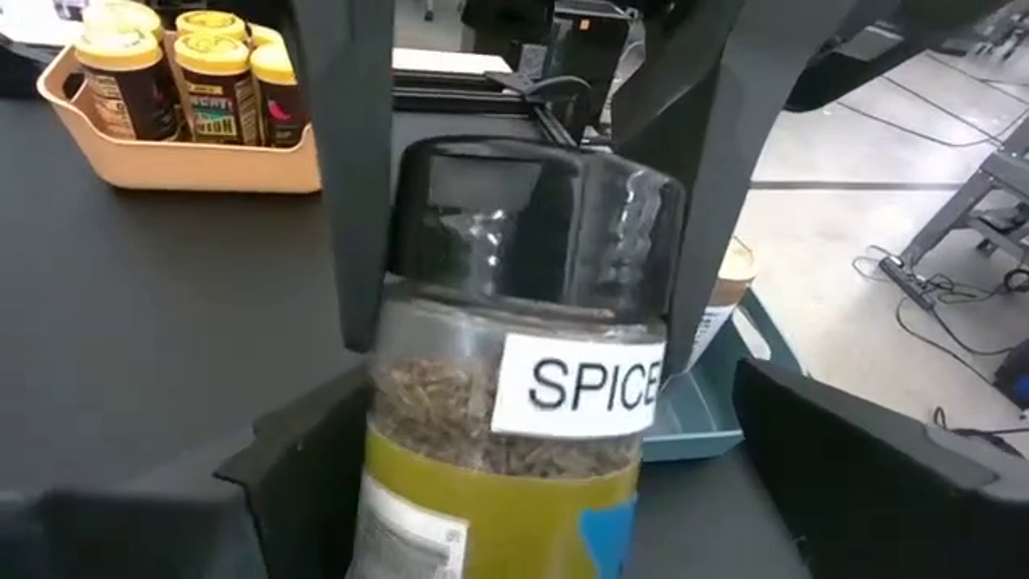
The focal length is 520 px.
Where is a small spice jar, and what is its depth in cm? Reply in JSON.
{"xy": [515, 401], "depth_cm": 6.4}
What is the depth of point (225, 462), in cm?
6.2
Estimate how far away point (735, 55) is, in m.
0.090
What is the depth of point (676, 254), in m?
0.080
